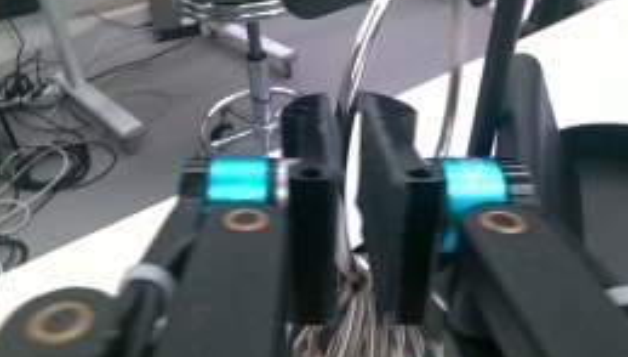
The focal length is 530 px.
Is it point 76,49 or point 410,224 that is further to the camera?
point 76,49

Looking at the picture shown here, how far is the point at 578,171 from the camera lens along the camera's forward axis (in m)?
0.345

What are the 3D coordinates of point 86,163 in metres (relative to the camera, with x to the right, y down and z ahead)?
(-0.629, -0.041, 1.426)

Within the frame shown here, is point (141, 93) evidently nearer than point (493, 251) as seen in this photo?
No

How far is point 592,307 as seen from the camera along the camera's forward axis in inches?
2.23

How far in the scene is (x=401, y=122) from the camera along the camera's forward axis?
10.0 cm

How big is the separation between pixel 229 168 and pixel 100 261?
267mm

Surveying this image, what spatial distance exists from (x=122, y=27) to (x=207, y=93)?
0.730 metres

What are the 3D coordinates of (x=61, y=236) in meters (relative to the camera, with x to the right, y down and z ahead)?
(-0.597, 0.137, 1.233)

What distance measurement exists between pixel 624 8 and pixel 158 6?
6.233ft

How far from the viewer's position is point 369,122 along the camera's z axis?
0.103 m

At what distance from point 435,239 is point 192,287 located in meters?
0.041

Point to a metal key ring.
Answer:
(374,20)

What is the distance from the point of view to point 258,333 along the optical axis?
52mm

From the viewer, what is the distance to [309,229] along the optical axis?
85mm

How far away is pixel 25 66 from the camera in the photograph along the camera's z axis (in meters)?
1.824

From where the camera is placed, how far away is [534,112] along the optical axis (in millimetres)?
249

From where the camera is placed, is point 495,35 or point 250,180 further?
point 495,35
